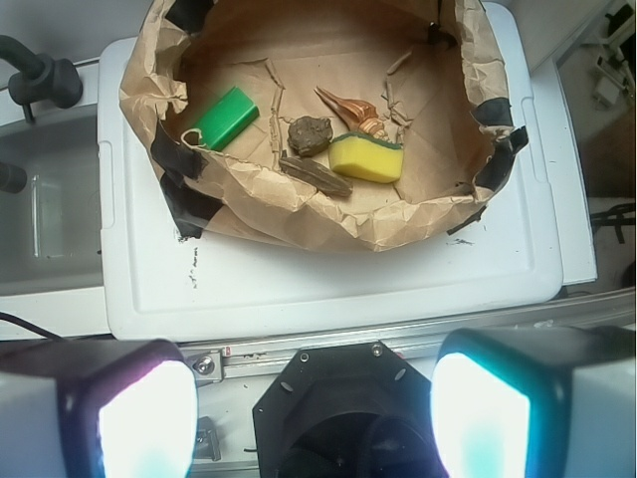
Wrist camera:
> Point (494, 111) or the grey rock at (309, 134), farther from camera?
grey rock at (309, 134)
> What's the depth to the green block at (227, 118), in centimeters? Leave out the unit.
28.4
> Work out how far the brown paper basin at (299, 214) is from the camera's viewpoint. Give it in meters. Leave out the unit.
0.185
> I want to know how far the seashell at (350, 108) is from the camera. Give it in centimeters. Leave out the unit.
27.4
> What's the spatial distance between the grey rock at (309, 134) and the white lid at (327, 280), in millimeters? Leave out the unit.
125
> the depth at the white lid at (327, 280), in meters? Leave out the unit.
0.288
